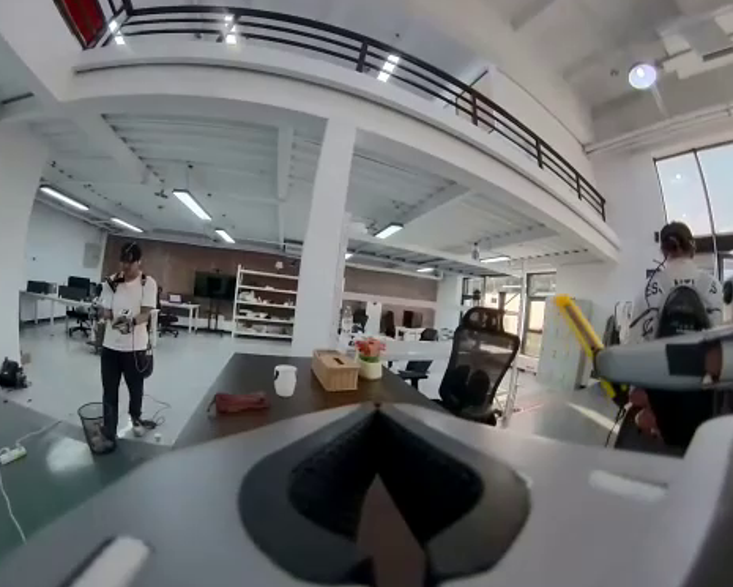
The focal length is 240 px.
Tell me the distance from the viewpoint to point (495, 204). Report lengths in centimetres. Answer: ~278 cm
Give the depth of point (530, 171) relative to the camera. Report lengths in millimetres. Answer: ~1978 mm
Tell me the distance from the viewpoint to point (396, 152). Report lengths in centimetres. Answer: ~170 cm
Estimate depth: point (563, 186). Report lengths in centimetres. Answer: ~224 cm
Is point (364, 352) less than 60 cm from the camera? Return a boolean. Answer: False
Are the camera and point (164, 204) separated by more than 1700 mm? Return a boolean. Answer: True
